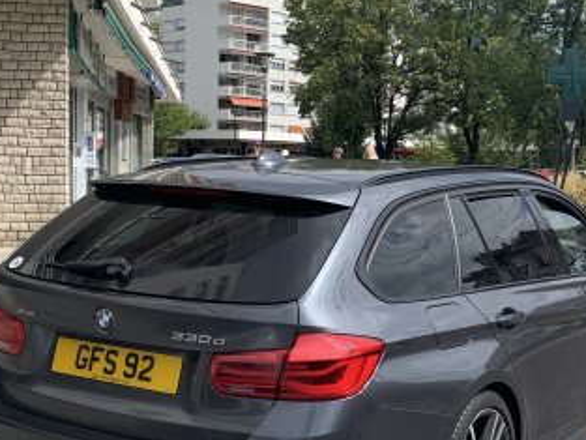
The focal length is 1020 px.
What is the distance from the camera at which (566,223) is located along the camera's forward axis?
202 inches

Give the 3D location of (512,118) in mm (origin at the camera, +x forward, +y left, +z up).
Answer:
(34692, -7538, 3481)

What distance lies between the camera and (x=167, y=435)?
333 cm

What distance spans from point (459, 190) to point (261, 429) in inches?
61.3

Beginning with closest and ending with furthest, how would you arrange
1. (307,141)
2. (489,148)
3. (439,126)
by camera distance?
(489,148) → (439,126) → (307,141)

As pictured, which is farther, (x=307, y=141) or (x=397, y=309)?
(x=307, y=141)

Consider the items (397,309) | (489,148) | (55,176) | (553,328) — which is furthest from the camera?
(489,148)

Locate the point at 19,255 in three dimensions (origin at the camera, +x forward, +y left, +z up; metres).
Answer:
(4.13, 1.07, -0.14)

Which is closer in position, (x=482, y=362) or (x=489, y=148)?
(x=482, y=362)

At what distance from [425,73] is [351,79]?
3.39 m

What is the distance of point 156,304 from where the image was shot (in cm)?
345

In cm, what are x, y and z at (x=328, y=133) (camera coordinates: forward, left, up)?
(4691, -166, 395)

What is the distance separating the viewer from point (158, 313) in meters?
3.42

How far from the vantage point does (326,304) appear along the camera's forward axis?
10.9 feet

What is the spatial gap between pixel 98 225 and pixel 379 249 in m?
1.11

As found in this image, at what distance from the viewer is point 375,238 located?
12.0ft

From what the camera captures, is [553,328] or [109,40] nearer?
[553,328]

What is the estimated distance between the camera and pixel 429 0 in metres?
45.8

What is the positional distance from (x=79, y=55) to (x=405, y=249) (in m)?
12.6

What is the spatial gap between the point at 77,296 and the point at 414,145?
152 feet

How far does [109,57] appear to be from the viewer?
73.0 ft

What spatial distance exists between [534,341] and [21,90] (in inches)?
441

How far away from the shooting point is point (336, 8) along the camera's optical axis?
44.5 meters
